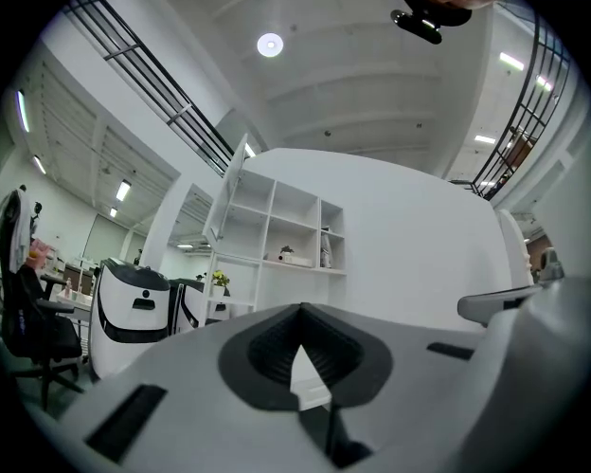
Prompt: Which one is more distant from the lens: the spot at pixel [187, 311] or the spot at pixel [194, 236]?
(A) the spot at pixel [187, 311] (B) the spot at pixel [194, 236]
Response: B

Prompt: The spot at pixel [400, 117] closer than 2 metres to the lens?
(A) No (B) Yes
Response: A

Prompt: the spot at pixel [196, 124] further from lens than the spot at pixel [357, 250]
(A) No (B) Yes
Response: B

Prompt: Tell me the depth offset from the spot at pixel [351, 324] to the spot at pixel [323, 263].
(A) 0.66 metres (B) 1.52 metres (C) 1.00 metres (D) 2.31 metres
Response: C

